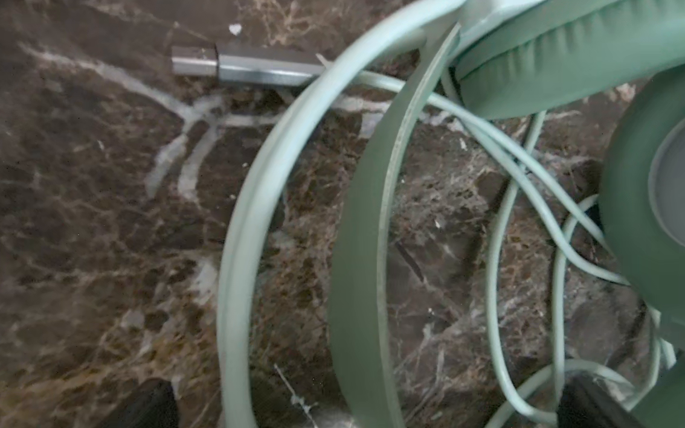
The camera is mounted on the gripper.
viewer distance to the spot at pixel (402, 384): 14.2 centimeters
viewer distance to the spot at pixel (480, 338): 15.5 centimeters
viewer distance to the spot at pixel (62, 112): 11.3 centimeters
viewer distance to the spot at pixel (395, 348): 14.3 centimeters
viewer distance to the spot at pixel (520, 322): 16.4 centimeters
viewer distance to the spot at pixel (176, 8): 12.6 centimeters
